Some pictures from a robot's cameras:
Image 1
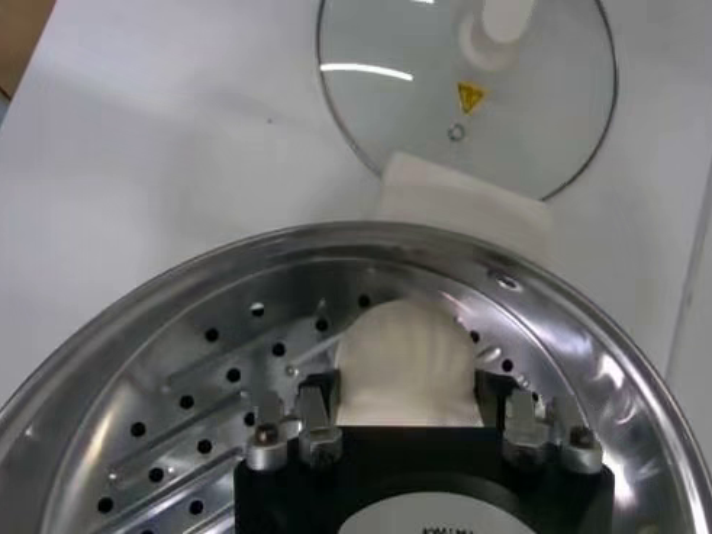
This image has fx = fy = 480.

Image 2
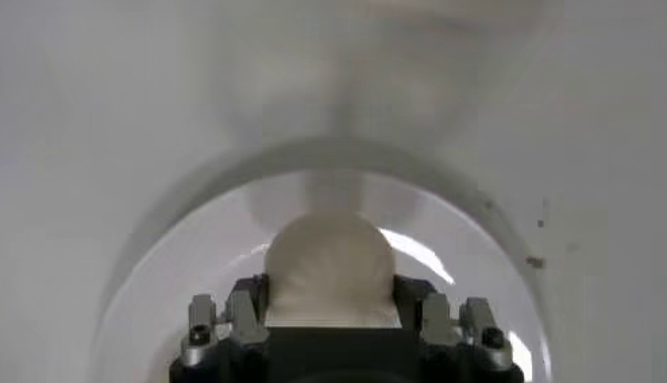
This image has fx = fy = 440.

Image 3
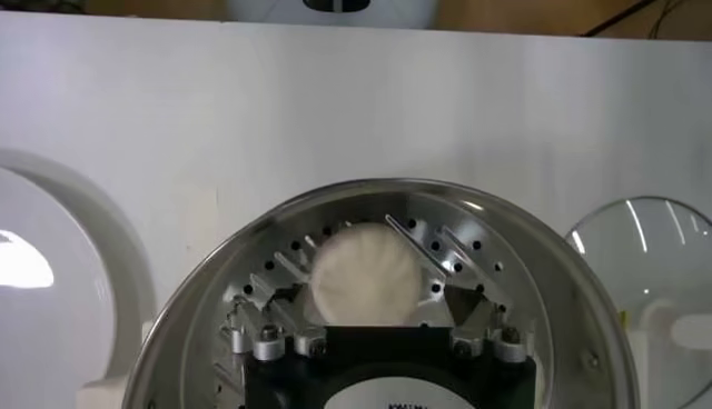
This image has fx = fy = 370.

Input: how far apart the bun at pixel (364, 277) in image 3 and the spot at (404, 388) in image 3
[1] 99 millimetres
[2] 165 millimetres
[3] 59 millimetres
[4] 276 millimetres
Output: [1]
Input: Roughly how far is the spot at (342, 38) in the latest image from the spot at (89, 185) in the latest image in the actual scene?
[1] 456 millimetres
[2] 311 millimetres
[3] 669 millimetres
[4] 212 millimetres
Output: [2]
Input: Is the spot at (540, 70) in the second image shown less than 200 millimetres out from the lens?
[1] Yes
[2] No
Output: [2]
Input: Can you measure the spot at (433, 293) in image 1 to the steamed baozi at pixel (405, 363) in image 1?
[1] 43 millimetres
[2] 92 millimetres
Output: [1]
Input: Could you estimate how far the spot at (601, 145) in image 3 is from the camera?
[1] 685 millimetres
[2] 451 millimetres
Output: [2]
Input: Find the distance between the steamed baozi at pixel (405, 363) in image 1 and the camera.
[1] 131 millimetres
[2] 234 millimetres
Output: [2]
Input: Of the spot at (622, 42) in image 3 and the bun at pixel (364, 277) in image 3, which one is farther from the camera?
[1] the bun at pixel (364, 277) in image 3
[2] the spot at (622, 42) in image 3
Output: [2]
